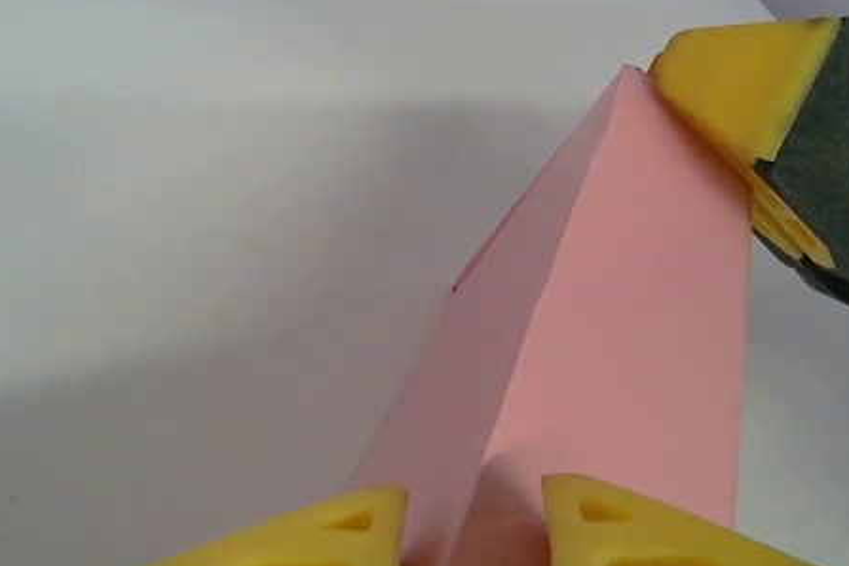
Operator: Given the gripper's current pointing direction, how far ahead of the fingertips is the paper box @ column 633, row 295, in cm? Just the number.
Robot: 4.7
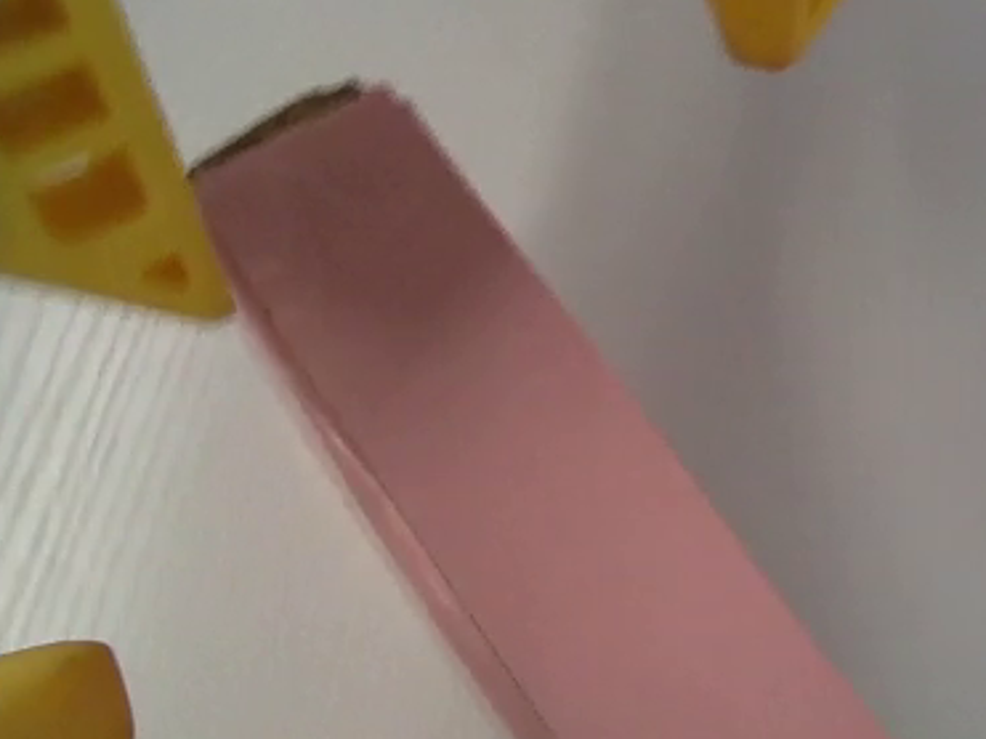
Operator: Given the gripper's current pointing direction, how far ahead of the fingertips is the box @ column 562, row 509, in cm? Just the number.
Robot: 5.4
